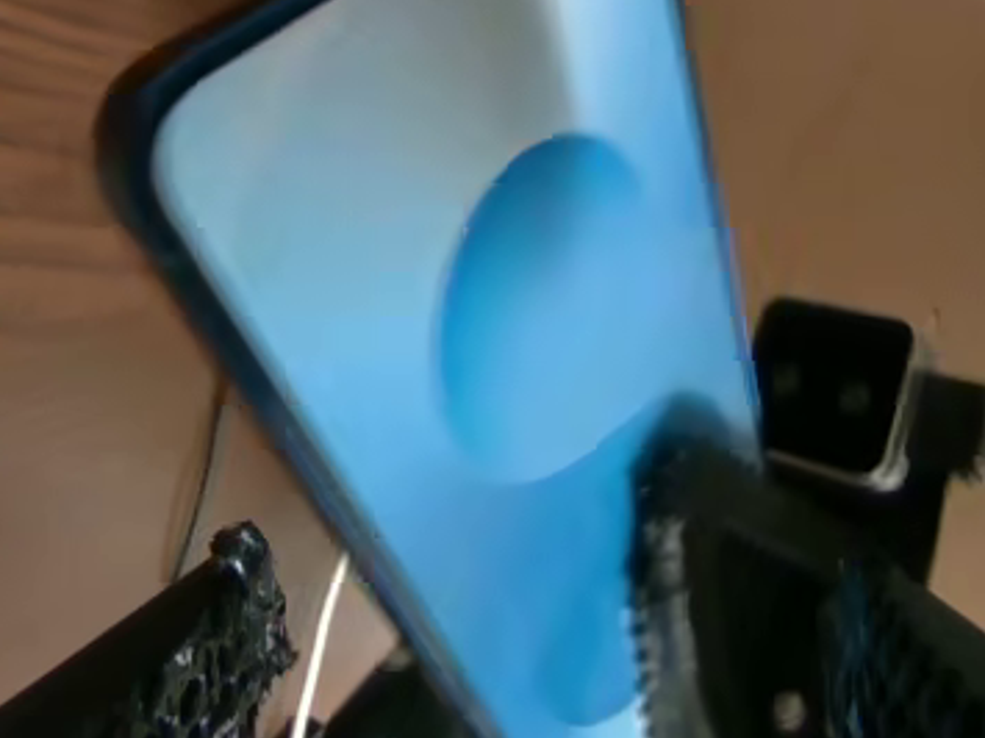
Is the phone on the left or right of the gripper as seen in the photo?
left
How far must I push the gripper forward so the fingertips line up with the phone, in mm? Digits only.
13
